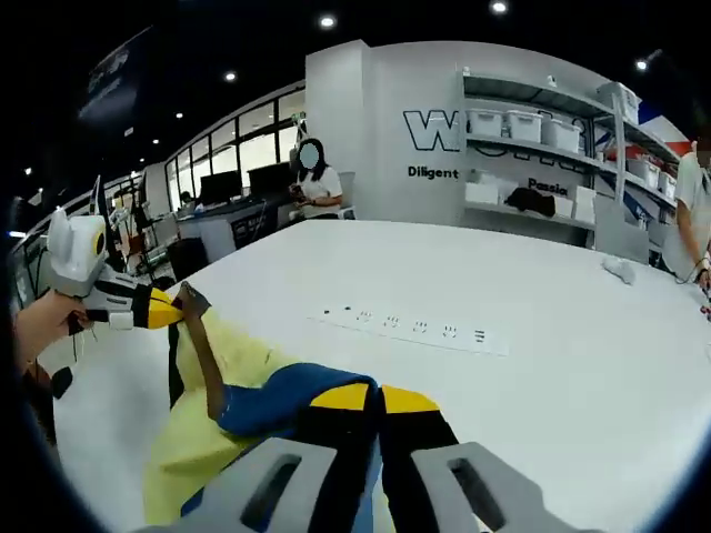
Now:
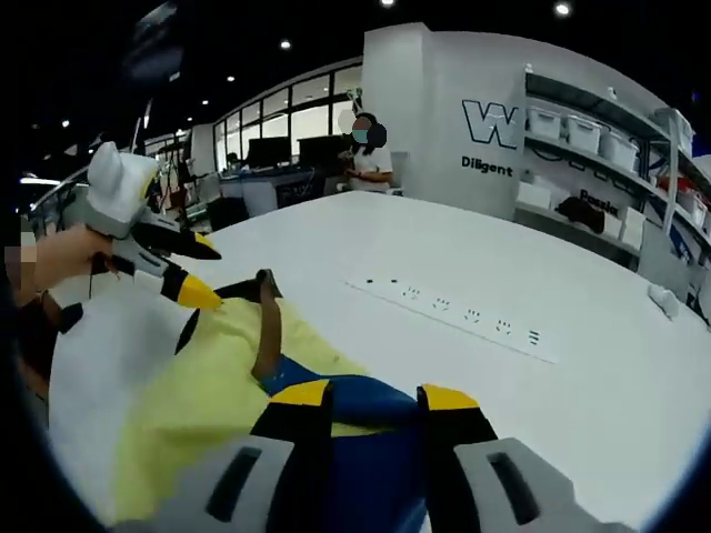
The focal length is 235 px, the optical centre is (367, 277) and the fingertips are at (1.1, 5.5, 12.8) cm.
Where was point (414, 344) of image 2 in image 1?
[371, 361]
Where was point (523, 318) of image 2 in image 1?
[470, 319]
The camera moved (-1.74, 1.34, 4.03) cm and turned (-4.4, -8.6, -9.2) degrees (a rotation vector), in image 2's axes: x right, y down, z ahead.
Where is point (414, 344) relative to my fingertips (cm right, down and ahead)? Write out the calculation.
In image 1: (371, 361)
Lens distortion: too large to triangulate
Depth ≈ 22.5 cm
Right of the camera ≈ 4.7 cm
Down from the camera ≈ 6.7 cm
From the fingertips = (right, down, depth) - fingertips = (4.7, 6.7, 22.5) - (1.1, 5.5, 12.8) = (3.6, 1.2, 9.7) cm
Between the fingers? no
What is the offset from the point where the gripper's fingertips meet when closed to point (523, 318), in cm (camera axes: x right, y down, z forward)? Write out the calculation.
In image 1: (470, 319)
Lens distortion: too large to triangulate
Depth ≈ 25.5 cm
Right of the camera ≈ 20.4 cm
Down from the camera ≈ 5.3 cm
From the fingertips = (right, down, depth) - fingertips = (20.4, 5.3, 25.5) - (1.1, 5.5, 12.8) = (19.3, -0.2, 12.7) cm
Between the fingers? no
